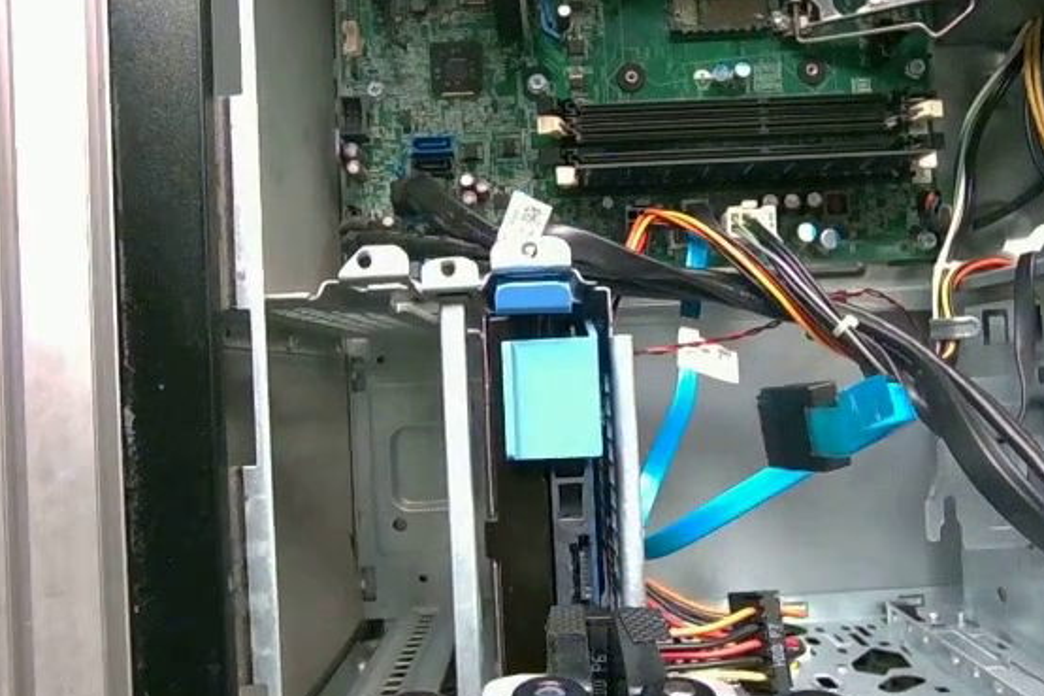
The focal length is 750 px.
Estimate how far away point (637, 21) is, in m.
0.308
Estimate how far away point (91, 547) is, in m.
0.317
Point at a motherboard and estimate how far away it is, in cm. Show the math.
Location: (585, 51)
Endpoints: (338, 79), (929, 79)
Span in the image = 929 − 338 = 591 px
True span ≈ 24.4 cm
Depth = focal length × true span / span in the image = 750 × 24.4 / 591 = 31.0 cm
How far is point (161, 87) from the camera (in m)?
0.147
